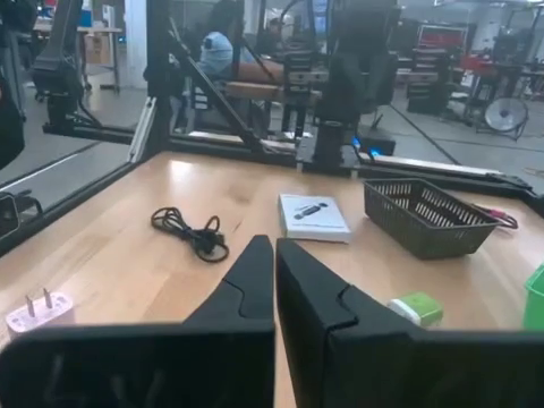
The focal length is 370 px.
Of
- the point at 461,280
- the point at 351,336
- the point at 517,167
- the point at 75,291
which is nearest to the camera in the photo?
the point at 351,336

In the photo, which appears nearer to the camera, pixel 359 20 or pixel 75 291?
pixel 75 291

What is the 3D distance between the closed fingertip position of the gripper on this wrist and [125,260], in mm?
331

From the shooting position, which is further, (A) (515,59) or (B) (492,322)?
(A) (515,59)

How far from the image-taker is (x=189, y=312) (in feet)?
1.102

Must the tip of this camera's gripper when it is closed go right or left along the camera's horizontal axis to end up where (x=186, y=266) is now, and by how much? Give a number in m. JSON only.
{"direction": "left", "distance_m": 0.096}

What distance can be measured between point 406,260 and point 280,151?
1.256ft

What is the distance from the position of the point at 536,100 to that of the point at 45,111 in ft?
15.729

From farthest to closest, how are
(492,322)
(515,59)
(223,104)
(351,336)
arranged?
(515,59) → (223,104) → (492,322) → (351,336)

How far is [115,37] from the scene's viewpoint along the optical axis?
364.1 centimetres

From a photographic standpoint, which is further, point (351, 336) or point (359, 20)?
point (359, 20)

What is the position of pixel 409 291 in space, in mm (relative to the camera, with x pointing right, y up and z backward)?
(149, -96, -414)

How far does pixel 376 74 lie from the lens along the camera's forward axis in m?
0.432

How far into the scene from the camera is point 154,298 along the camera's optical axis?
0.345m

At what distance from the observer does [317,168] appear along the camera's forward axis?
739 millimetres

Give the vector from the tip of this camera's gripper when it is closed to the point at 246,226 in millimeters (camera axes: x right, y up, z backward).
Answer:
(-38, -12, -394)

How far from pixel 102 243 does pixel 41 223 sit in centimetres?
8.7

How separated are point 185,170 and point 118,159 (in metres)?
0.128

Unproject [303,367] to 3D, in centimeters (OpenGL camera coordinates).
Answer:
(0.6, -3.5, -7.9)

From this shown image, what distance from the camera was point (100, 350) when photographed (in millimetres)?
34

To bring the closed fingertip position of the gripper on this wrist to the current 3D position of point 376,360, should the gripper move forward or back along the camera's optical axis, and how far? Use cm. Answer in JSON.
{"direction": "back", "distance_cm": 5.8}

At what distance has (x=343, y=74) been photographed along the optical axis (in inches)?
17.83

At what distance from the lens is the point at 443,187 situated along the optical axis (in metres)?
0.738

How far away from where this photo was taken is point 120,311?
12.67 inches

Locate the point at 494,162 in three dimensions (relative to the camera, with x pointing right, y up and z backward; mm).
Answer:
(2063, 385, -3582)

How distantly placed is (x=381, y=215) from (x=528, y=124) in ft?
15.177

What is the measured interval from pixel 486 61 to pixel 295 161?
416.4cm
